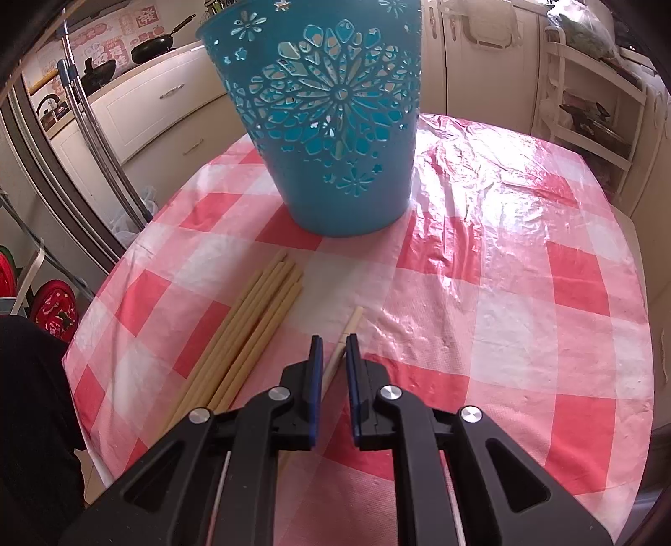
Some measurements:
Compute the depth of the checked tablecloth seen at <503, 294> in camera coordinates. Looks like 13.4 cm.
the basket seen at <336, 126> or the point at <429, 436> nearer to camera Pretty sure it's the point at <429, 436>.
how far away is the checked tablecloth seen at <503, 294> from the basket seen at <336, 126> That's roughly 13.6 cm.
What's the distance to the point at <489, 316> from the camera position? I'd estimate 12.9 cm.
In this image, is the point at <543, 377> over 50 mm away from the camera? Yes
